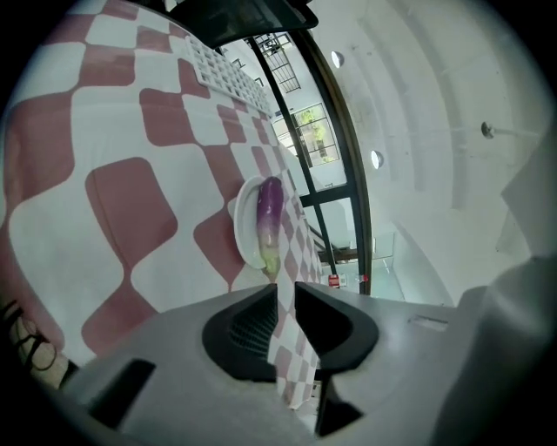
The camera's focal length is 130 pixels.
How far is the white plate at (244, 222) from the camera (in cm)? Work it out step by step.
True size ~ 14.6 cm
Opposite edges: (248, 179), (249, 265)
Size in pixels = sqrt((249 - 248)**2 + (265 - 179)**2) = 86 px
Depth = focal length * true size / size in pixels = 130 * 14.6 / 86 = 22.1 cm
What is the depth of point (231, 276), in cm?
16.7
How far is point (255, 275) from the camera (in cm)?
21.2
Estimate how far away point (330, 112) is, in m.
0.43
